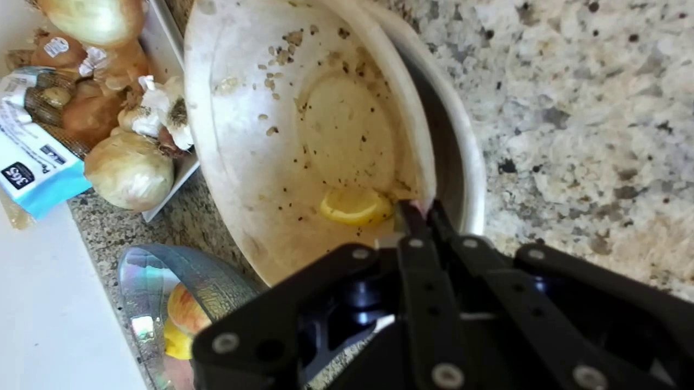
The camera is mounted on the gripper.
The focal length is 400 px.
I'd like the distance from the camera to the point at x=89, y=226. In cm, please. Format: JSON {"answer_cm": 54.1}
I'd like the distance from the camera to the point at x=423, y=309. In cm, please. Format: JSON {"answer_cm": 8.9}
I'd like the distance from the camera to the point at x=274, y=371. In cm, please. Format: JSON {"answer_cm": 8.6}
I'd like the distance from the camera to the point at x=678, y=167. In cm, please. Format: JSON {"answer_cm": 17.7}
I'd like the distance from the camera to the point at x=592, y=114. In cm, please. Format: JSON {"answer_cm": 19.3}
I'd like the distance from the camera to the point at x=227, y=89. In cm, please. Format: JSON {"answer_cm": 24.5}
